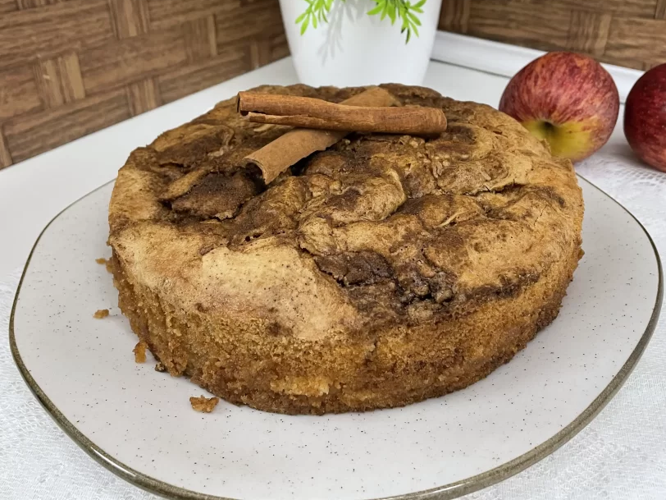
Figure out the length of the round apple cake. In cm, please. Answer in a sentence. In the real world, the longest dimension of the round apple cake is about 17.4 centimetres.
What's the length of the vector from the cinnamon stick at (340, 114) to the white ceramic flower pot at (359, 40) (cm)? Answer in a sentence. The 3D distance between the cinnamon stick at (340, 114) and the white ceramic flower pot at (359, 40) comes to 14.4 centimetres.
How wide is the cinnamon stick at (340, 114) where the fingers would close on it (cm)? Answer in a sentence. Width-wise, the cinnamon stick at (340, 114) comes in at 1.1 centimetres.
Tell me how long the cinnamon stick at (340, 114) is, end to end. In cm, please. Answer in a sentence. The longest visible dimension of the cinnamon stick at (340, 114) is 9.1 centimetres.
